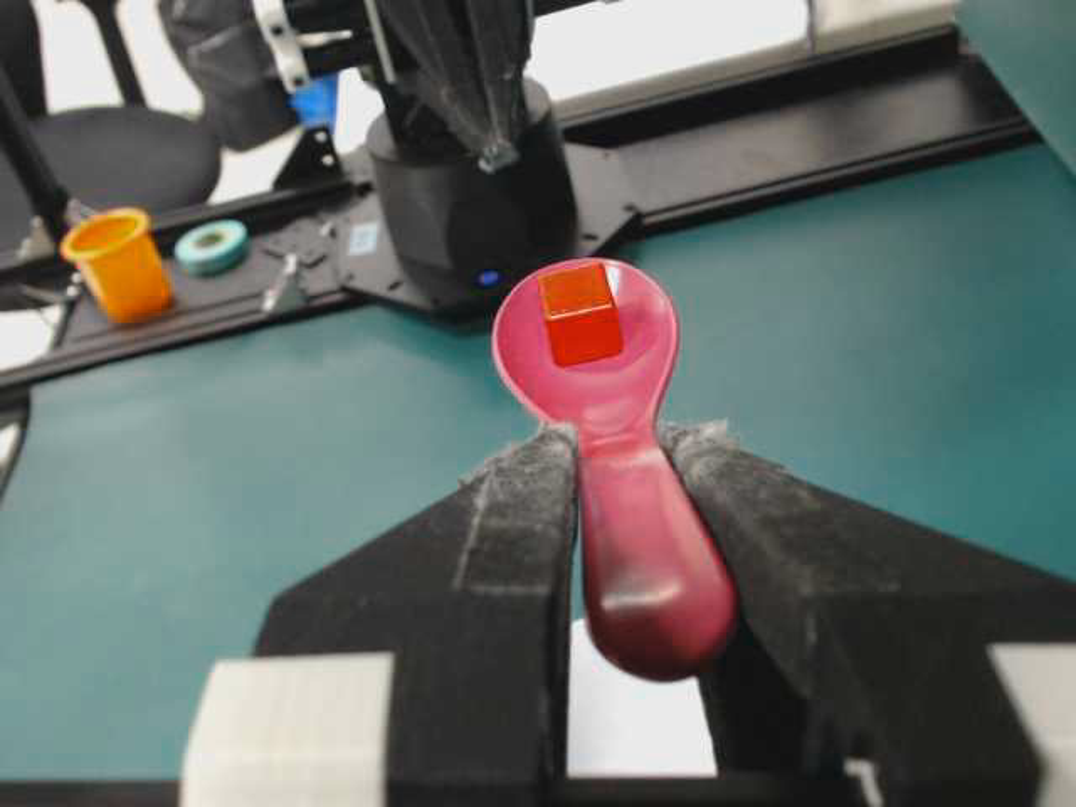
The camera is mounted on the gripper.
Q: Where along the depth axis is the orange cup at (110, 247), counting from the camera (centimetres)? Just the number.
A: 71.4
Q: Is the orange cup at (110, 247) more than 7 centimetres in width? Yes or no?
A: no
